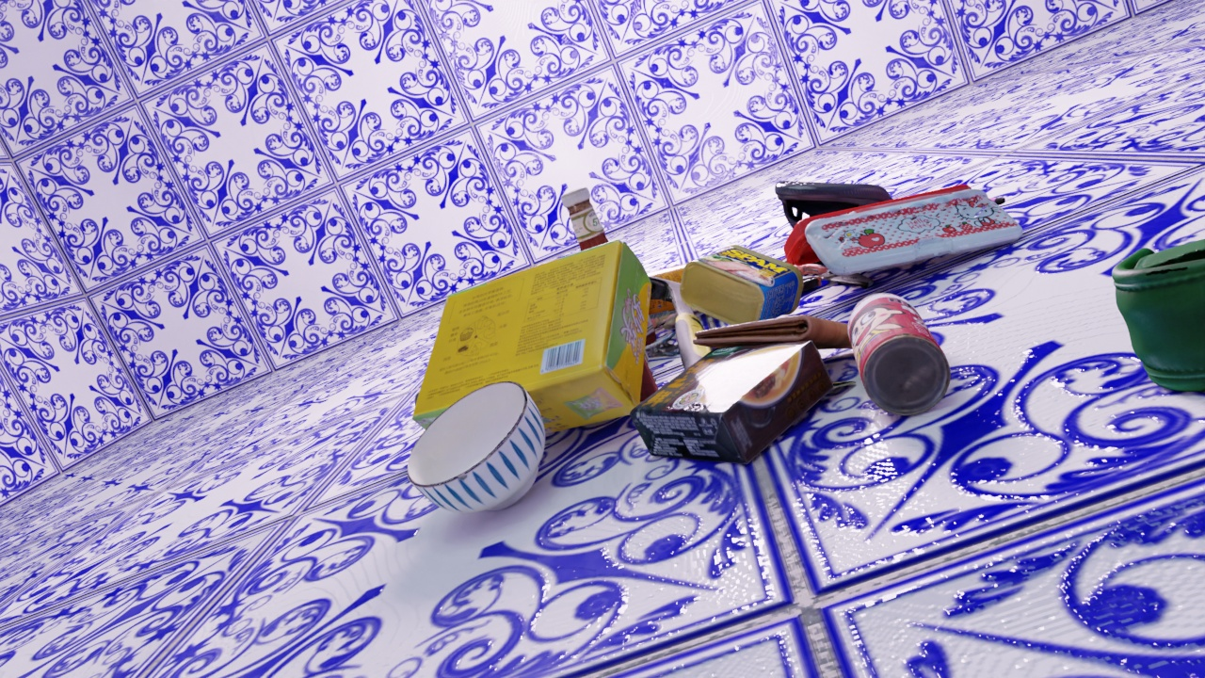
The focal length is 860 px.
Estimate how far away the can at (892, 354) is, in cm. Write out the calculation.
Endpoints: (859, 301), (929, 409)
Actual size ≈ 9.0 cm
Size in pixels = sqrt((929 - 859)^2 + (409 - 301)^2) = 129 px
Depth = focal length * actual size / size in pixels = 860 * 9.0 / 129 = 60.0 cm
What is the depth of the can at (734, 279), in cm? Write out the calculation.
Endpoints: (685, 266), (797, 306)
Actual size ≈ 12.3 cm
Size in pixels = sqrt((797 - 685)^2 + (306 - 266)^2) = 119 px
Depth = focal length * actual size / size in pixels = 860 * 12.3 / 119 = 88.9 cm
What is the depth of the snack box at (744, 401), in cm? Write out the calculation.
Endpoints: (654, 455), (814, 344)
Actual size ≈ 14.7 cm
Size in pixels = sqrt((814 - 654)^2 + (455 - 344)^2) = 195 px
Depth = focal length * actual size / size in pixels = 860 * 14.7 / 195 = 64.8 cm
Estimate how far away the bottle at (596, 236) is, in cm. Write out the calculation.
Endpoints: (574, 190), (647, 344)
Actual size ≈ 20.2 cm
Size in pixels = sqrt((647 - 574)^2 + (344 - 190)^2) = 170 px
Depth = focal length * actual size / size in pixels = 860 * 20.2 / 170 = 102.2 cm
